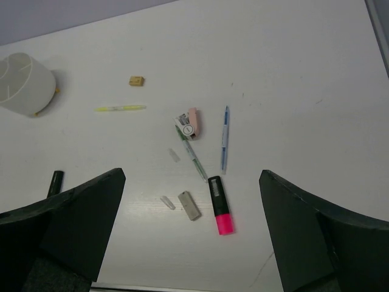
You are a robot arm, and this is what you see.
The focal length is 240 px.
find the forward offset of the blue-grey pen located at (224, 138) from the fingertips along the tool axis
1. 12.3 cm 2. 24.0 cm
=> 2
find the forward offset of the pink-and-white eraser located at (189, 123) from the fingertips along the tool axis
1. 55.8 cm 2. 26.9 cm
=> 2
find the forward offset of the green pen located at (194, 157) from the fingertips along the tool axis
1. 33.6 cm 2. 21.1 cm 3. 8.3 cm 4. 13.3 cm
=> 2
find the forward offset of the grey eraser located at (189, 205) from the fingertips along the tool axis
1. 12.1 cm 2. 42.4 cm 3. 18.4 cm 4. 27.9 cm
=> 1
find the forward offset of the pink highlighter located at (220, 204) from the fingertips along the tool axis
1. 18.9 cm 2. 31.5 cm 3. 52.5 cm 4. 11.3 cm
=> 4
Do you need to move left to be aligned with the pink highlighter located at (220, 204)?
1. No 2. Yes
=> 1
